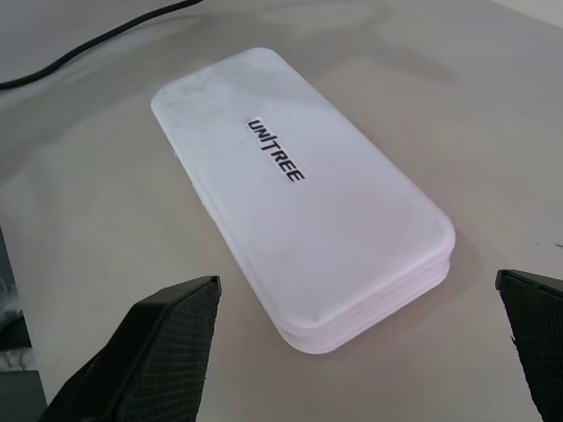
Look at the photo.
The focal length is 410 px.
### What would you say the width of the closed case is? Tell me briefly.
The width of the closed case is 8.3 centimeters.

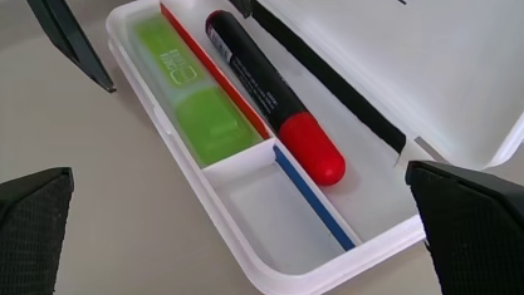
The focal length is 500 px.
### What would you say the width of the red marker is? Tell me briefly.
The width of the red marker is 1.8 centimeters.

